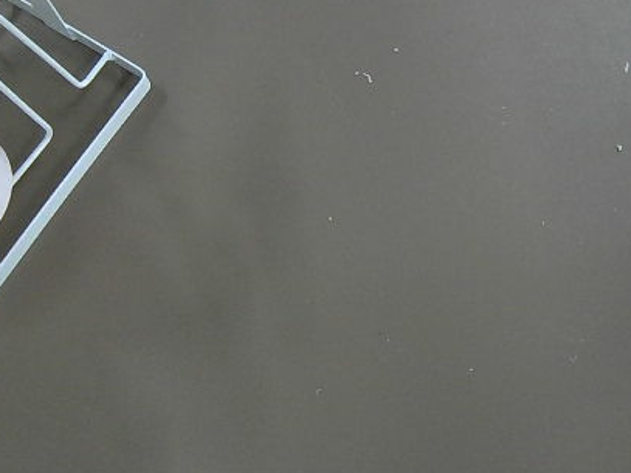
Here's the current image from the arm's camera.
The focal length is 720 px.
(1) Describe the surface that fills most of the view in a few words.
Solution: plain dark grey surface with specks
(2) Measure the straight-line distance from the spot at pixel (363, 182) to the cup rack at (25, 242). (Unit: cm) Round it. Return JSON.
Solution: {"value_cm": 19}
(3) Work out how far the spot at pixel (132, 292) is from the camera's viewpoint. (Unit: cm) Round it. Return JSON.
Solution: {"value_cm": 41}
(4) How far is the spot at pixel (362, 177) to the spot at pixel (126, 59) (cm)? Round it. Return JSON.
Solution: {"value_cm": 15}
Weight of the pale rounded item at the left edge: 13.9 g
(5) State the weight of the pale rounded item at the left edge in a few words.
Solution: 13.9 g
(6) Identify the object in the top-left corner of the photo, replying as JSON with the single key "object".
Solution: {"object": "white wire rack"}
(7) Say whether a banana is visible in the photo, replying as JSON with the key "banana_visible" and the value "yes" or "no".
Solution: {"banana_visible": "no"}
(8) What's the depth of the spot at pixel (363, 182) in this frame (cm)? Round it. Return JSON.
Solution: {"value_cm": 42}
